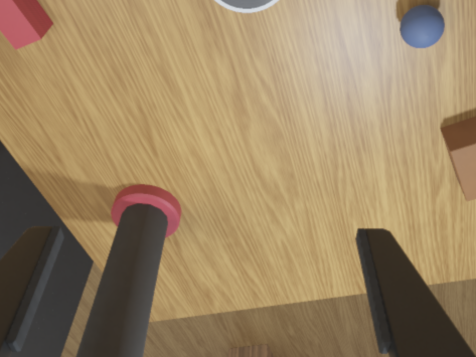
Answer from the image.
**Question:** Distance, please: fingertips to the ball. Roughly is fine.
**Answer:** 38 centimetres

**Question:** Work out how far the block @ (17,13) is from the camera's viewpoint. Roughly is fine.
**Answer:** 45 centimetres

**Question:** remaining fingertip advance to the spot at (150,7)? Roughly is fine.
**Answer:** 37 centimetres

**Question:** am I lined up on the spot at (150,7) to within 5 centimetres
**Answer:** No

**Question:** In the photo, does the block @ (17,13) appear to the left of the hand?
**Answer:** Yes

